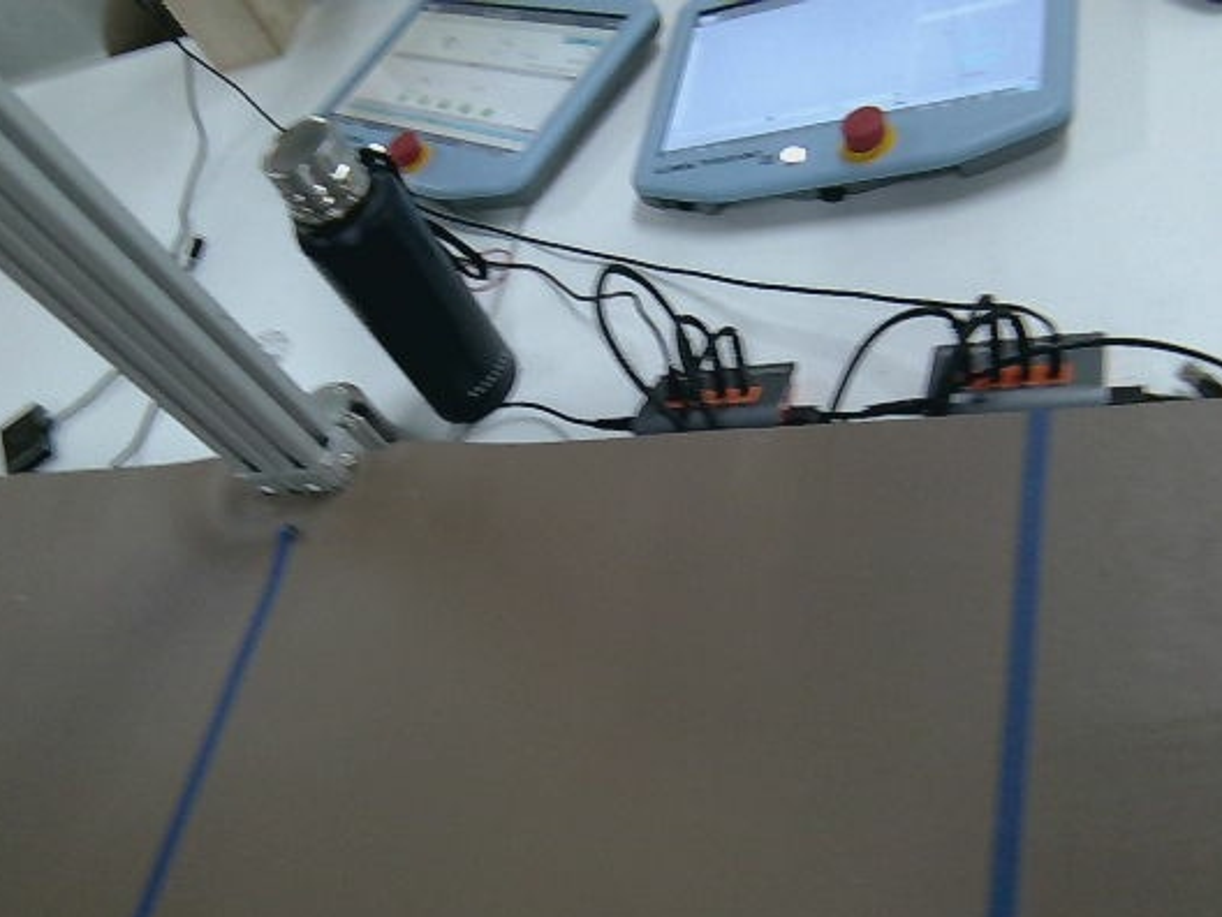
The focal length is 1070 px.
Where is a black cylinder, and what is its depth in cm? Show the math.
Position in the image: (392, 265)
Edge pixels: (295, 122), (479, 417)
Size in the image = sqrt((479 - 295)^2 + (417 - 122)^2) = 348 px
Actual size ≈ 19.0 cm
Depth = focal length * actual size / size in the image = 1070 * 19.0 / 348 = 58.4 cm
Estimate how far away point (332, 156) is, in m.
0.546
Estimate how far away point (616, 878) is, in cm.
43.3
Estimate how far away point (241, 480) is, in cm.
60.0
